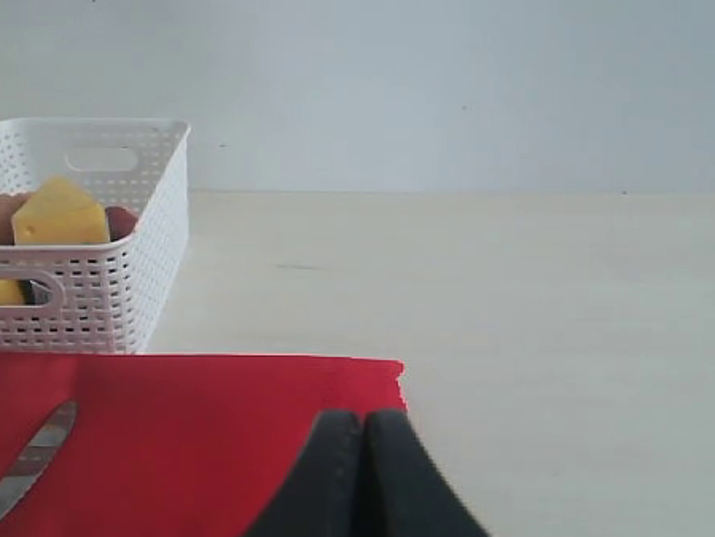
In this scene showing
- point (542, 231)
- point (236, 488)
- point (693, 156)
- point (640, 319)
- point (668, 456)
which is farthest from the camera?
point (693, 156)

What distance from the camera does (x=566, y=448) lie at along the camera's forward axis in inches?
16.61

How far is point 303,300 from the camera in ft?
1.791

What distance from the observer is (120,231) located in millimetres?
568

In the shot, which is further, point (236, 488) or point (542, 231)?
point (542, 231)

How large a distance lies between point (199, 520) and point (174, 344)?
15.8 centimetres

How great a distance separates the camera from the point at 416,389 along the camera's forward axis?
0.463 meters

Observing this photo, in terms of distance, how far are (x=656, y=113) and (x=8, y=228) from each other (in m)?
0.513

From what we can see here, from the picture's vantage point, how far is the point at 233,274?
57.5cm

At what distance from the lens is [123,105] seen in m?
0.670

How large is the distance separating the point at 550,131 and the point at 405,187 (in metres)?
0.135

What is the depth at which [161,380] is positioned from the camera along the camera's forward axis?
17.32 inches

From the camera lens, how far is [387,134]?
2.230 ft

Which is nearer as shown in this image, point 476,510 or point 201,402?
point 476,510

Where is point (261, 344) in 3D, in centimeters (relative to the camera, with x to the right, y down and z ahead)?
(-6.1, 4.8, 49.8)

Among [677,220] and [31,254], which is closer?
[31,254]

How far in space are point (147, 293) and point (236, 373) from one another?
0.089 meters

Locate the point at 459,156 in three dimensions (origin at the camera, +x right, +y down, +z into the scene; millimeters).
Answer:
(90, -99, 690)

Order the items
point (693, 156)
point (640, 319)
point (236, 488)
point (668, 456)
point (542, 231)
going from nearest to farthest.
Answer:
point (236, 488) → point (668, 456) → point (640, 319) → point (542, 231) → point (693, 156)

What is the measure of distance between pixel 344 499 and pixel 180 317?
1.475 feet

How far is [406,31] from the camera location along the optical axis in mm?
630

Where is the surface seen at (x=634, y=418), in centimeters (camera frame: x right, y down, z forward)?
(15.5, 8.3, 44.3)

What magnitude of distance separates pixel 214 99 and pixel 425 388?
1.100ft
